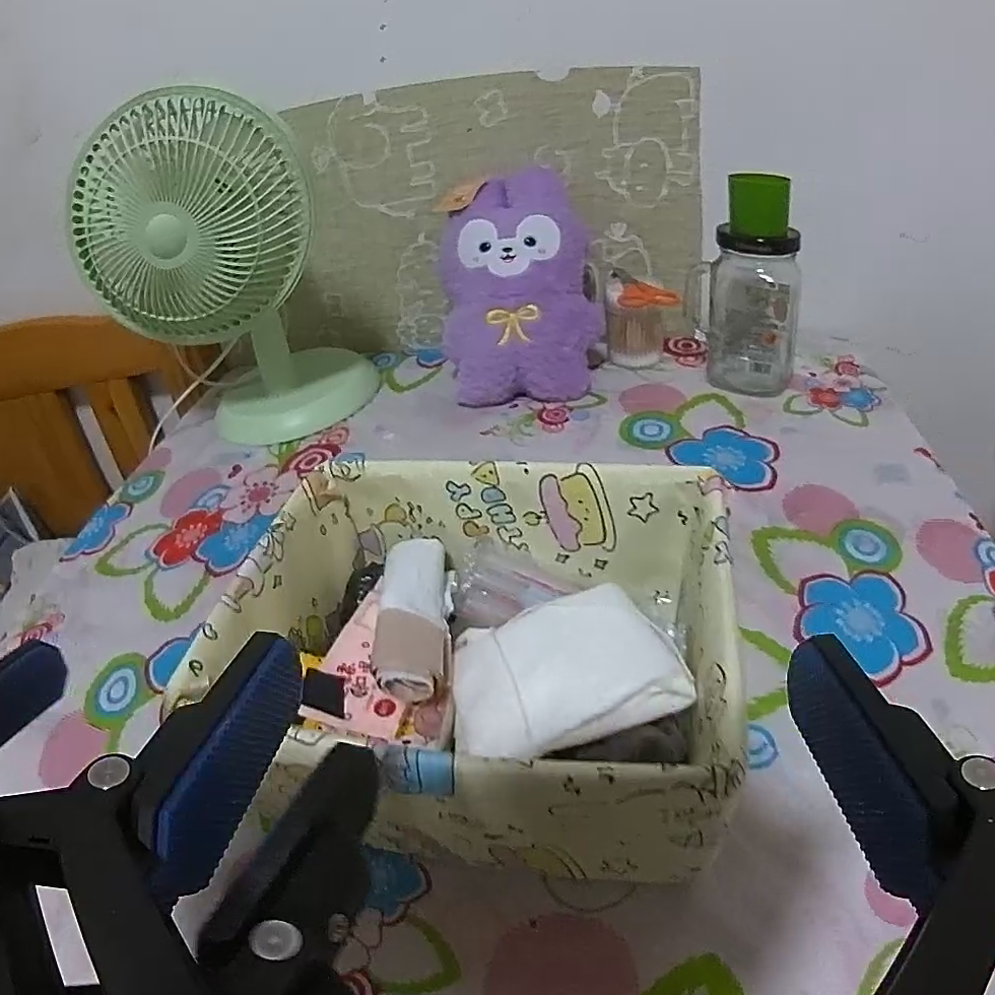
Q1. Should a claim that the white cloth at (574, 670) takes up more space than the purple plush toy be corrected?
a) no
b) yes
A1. b

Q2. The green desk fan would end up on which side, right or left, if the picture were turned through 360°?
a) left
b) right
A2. a

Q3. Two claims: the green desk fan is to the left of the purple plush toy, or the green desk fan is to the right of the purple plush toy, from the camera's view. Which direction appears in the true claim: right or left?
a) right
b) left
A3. b

